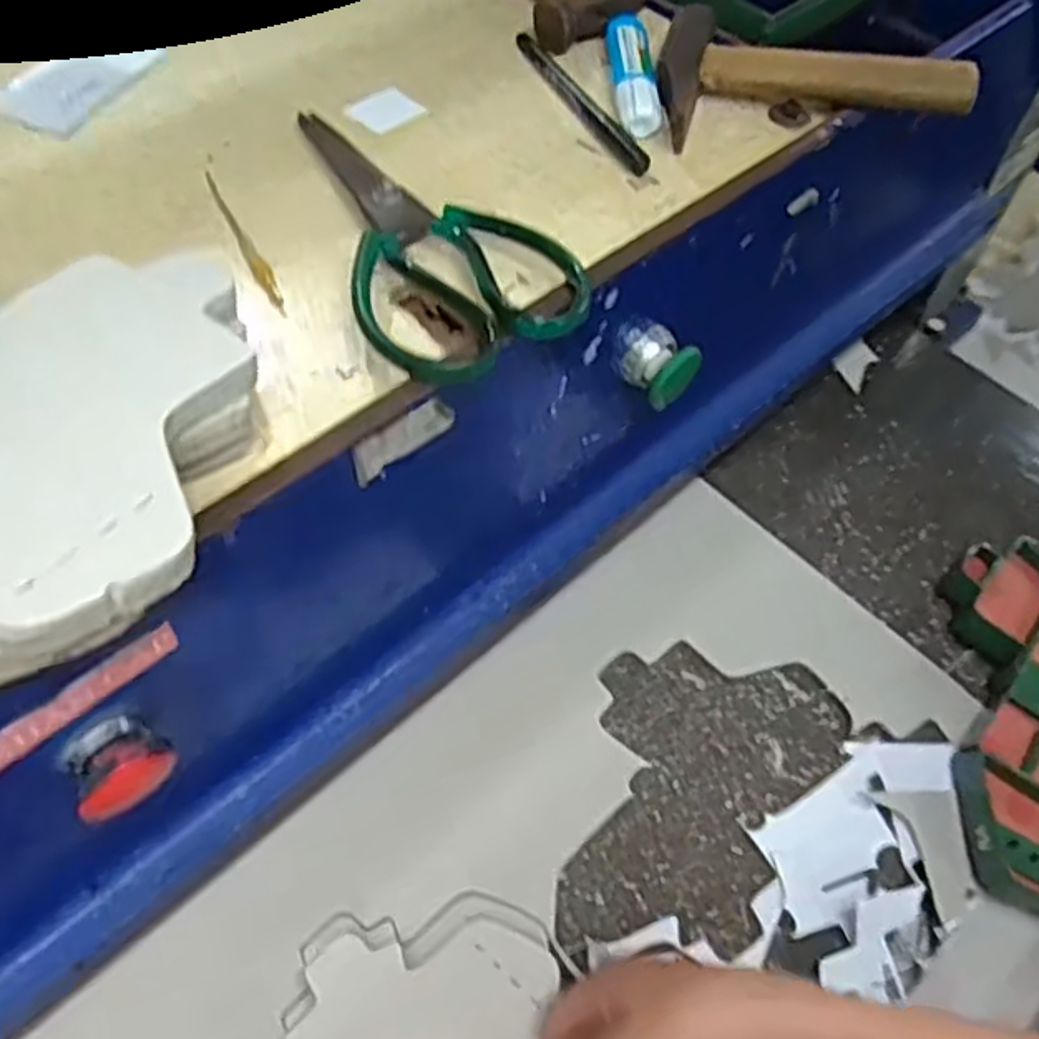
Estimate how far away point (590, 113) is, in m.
0.527
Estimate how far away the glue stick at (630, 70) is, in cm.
54.3
